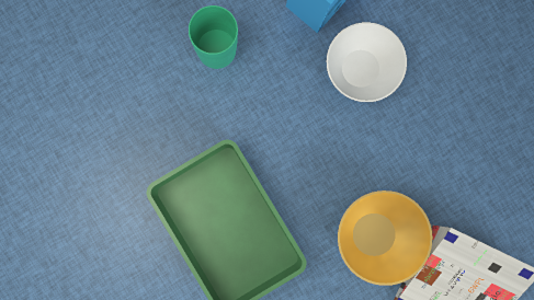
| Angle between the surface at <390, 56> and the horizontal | 43 deg |
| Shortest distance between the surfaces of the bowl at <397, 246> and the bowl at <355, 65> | 10 cm |
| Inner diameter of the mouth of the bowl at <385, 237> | 10 cm |
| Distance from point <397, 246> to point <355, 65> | 22 cm |
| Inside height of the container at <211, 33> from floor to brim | 5 cm |
